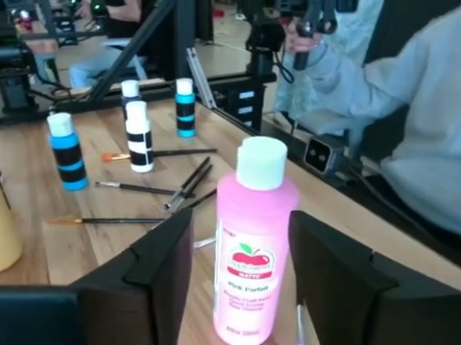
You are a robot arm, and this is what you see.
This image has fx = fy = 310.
The true width of the white cap at (263, 151) is 2.6 cm.
The photo places the white cap at (263, 151) at a depth of 17.2 cm.
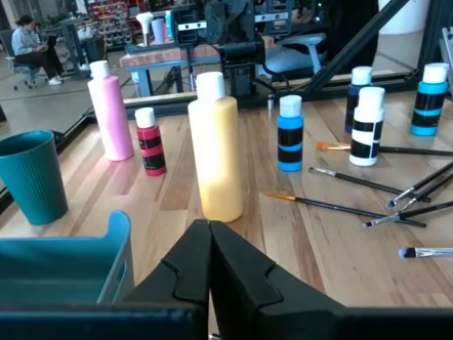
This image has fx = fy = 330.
The true width of the tall pink squeeze bottle at (105, 83) is 4.9 cm.
The photo places the white cap at (209, 79) at a depth of 31.9 cm.
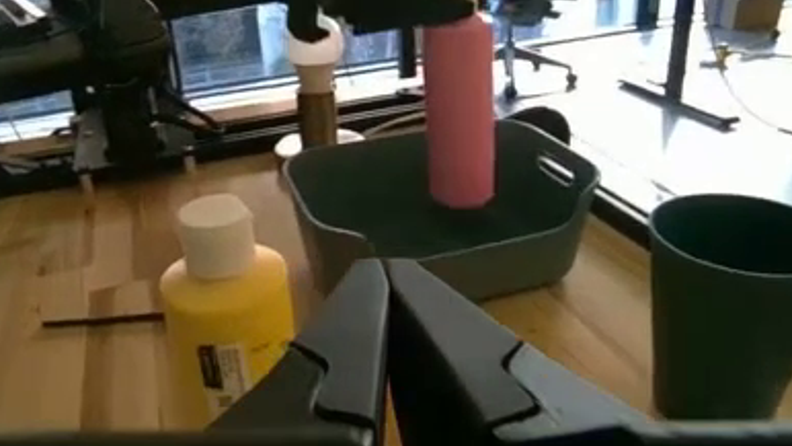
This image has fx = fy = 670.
The true width of the pink bottle at (456, 44) is 4.5 cm.
The photo places the pink bottle at (456, 44) at a depth of 44.8 cm.
